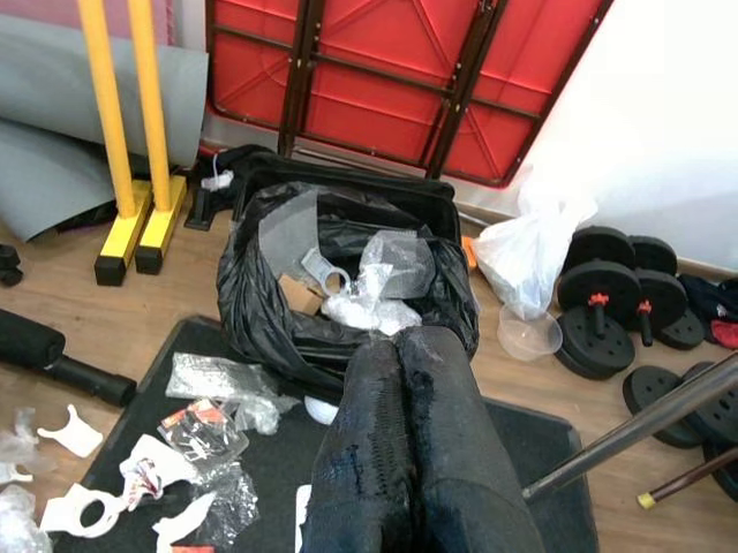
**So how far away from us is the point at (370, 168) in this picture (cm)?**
121.5

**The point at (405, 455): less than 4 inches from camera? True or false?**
True

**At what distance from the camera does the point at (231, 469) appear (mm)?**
781

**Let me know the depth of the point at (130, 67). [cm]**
90.1

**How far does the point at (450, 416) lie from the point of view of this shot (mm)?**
69

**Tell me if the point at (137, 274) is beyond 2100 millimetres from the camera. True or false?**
False

